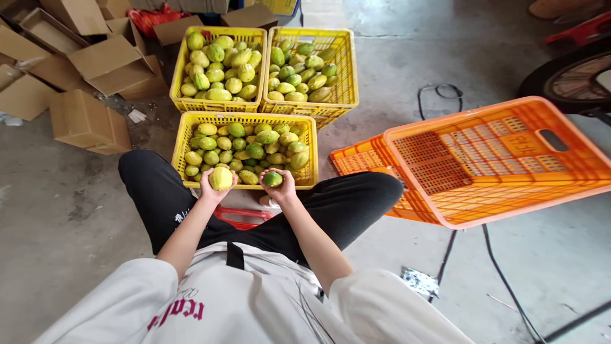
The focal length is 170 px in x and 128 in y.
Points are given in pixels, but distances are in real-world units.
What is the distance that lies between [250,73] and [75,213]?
1.181 m

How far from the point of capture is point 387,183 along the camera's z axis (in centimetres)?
47.7

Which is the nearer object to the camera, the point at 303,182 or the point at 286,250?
the point at 286,250

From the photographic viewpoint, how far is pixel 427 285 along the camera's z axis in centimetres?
101.6

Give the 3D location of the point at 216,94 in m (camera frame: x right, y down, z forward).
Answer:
(-0.299, -0.373, 0.525)

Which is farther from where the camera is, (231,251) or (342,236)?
(342,236)

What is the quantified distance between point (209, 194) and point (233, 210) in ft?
1.116

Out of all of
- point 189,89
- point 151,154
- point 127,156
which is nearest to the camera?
point 127,156

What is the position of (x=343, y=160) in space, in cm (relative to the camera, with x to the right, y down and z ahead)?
(14.8, -7.2, 89.9)

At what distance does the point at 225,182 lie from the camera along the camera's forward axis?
37.0cm

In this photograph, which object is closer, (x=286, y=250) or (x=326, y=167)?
(x=286, y=250)

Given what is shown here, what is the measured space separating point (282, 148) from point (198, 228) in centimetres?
48.0

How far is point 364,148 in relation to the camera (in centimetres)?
79.1

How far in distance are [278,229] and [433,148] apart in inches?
42.16

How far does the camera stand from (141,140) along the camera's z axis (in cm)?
59.9

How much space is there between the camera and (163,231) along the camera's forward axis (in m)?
0.292

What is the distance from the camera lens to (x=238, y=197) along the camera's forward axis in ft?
2.439

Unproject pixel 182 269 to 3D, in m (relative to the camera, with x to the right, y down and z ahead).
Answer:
(-0.214, 0.244, 0.260)

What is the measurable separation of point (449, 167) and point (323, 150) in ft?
2.117

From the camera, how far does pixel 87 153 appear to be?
19.21 inches

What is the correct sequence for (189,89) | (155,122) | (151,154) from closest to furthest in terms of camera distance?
(151,154)
(189,89)
(155,122)

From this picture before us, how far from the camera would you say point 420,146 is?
1.173 m

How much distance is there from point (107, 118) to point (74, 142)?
0.213 meters
